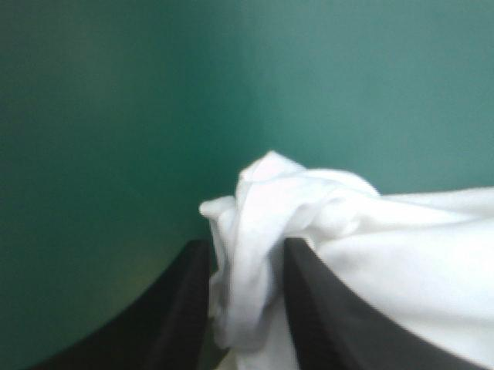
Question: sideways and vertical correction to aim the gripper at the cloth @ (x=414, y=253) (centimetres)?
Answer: Right 5.3 centimetres, up 0.2 centimetres.

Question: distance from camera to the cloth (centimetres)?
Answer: 12.4 centimetres.

